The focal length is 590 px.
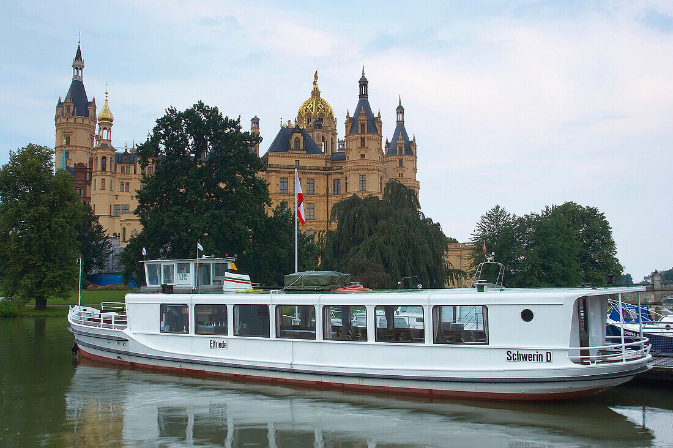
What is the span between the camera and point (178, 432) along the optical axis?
461 inches

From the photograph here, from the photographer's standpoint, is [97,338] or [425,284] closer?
[97,338]

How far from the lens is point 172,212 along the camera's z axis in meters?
32.0

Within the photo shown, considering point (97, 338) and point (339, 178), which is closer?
point (97, 338)

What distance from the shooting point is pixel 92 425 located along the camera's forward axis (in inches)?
482

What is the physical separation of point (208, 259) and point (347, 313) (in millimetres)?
6912

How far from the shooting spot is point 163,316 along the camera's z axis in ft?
59.6

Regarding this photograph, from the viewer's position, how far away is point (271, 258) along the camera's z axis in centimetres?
3478

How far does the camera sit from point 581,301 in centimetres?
1363

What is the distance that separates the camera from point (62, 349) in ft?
76.9

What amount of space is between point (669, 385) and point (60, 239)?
38.3 metres

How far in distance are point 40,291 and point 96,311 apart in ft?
71.4

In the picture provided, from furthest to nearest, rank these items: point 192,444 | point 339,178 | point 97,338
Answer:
point 339,178, point 97,338, point 192,444

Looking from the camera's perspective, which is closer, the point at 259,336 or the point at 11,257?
the point at 259,336

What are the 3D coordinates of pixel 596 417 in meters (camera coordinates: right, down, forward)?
(5.52, 4.11, 12.49)

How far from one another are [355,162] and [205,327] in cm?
5455

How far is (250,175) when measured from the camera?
35.6 metres

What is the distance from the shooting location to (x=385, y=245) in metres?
36.7

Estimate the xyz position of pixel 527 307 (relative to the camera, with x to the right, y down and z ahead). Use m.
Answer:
(4.29, 1.88, 13.26)

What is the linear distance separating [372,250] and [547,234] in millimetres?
14097

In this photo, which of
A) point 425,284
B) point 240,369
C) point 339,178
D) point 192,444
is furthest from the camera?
point 339,178

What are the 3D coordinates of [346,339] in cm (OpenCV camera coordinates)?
(26, 295, 1506)

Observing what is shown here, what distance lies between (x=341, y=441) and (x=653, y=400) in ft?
27.0
